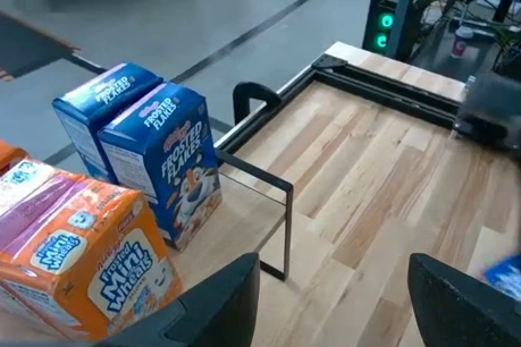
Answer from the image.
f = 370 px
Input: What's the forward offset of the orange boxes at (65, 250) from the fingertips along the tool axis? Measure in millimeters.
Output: 69 mm from the fingertips.
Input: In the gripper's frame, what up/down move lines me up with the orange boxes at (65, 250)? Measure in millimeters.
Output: You'd move 28 mm down.
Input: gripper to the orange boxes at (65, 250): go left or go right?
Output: It's left for the orange boxes at (65, 250).
